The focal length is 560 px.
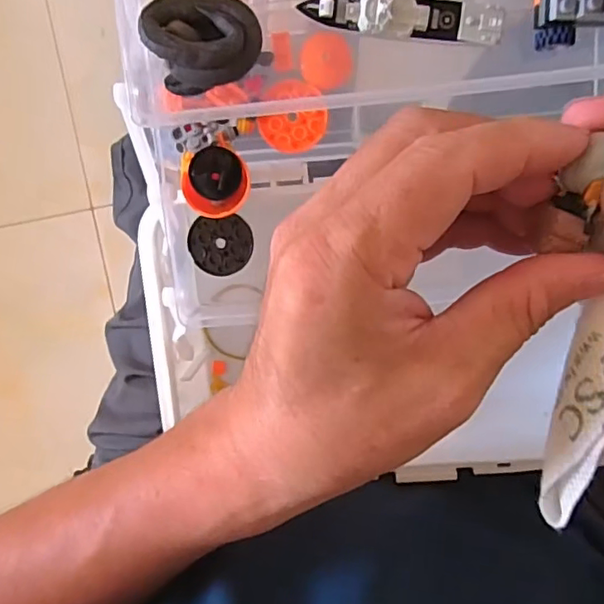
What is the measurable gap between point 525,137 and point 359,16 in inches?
3.46

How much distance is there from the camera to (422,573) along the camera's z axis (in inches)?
9.91

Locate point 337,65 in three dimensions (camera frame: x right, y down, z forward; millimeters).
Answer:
(16, -107, 256)

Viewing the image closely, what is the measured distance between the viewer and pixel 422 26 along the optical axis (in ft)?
0.70

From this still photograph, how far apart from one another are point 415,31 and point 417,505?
0.22 meters

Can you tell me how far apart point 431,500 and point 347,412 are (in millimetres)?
146

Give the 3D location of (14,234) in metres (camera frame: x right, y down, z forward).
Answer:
(-0.438, -0.103, 0.847)

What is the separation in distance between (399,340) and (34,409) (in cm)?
87.7

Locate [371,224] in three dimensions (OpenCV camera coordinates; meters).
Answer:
(0.019, -0.021, 0.155)

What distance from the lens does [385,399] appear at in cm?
17.1

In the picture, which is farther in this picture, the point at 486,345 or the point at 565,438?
the point at 565,438

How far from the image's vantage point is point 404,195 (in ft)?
0.51

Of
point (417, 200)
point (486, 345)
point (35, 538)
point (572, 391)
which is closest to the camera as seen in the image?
point (417, 200)

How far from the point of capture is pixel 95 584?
0.733 ft

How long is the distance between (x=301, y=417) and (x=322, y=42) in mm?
173

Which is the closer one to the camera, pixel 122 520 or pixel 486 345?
pixel 486 345

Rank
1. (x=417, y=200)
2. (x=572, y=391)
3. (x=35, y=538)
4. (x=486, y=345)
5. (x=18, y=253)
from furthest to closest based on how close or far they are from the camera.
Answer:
(x=18, y=253), (x=35, y=538), (x=572, y=391), (x=486, y=345), (x=417, y=200)

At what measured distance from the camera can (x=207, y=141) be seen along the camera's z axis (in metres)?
0.25

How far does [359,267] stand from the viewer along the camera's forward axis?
155 millimetres

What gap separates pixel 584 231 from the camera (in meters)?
0.18

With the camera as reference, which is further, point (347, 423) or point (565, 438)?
point (565, 438)

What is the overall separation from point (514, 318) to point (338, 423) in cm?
6.4

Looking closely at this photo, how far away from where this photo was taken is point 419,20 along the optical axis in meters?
0.21
